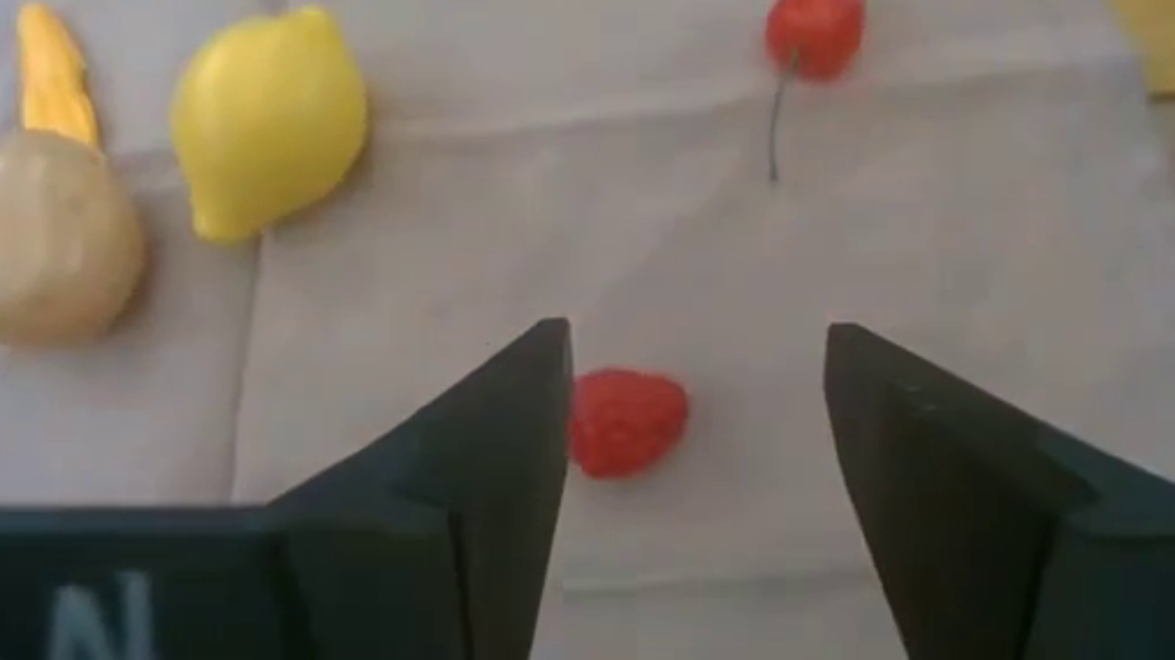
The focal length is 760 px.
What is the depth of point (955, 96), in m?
0.193
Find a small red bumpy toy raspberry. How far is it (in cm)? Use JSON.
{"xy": [629, 406], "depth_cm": 16.3}
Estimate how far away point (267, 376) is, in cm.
18.7
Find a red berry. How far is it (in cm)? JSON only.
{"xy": [814, 22], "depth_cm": 18.7}
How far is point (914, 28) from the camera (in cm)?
20.1
